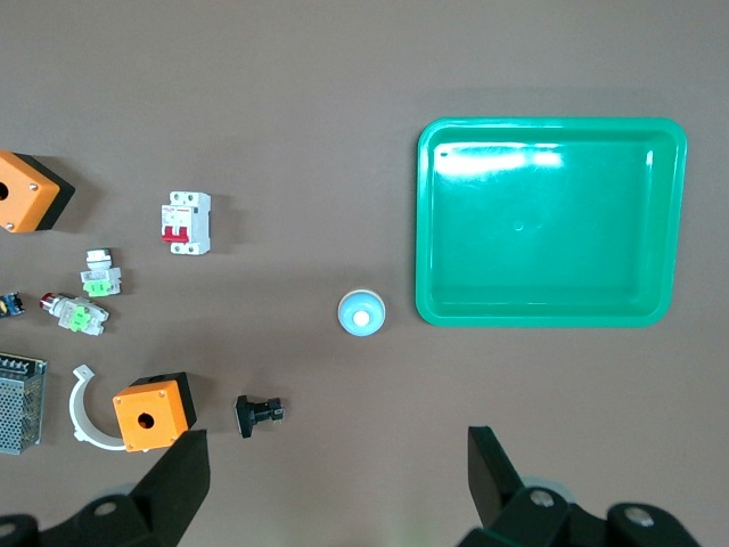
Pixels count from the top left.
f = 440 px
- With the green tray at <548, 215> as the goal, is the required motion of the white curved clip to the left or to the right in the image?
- Right.
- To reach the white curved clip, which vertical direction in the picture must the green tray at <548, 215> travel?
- Down.
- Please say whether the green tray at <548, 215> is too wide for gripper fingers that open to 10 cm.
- Yes.
